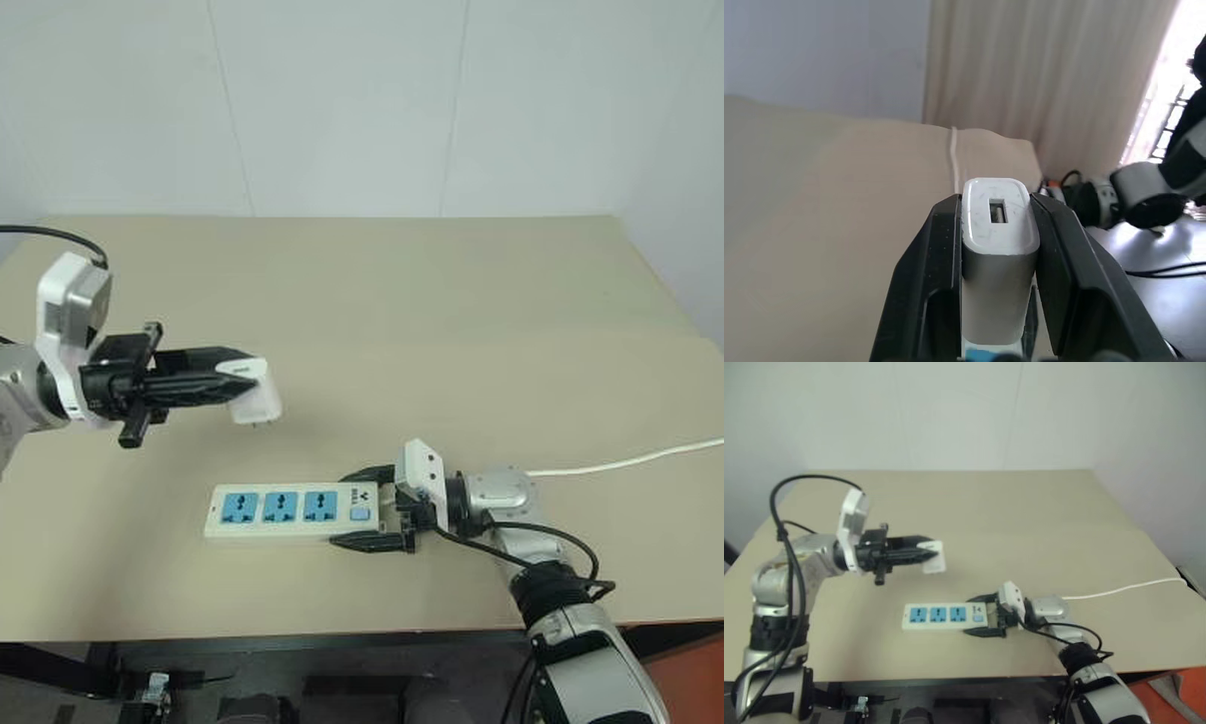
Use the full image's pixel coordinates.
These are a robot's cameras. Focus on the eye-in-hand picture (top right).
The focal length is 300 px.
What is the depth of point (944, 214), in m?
0.083
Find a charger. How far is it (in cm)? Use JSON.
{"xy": [1000, 241], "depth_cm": 7.9}
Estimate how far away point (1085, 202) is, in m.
0.350
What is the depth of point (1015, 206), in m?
0.090
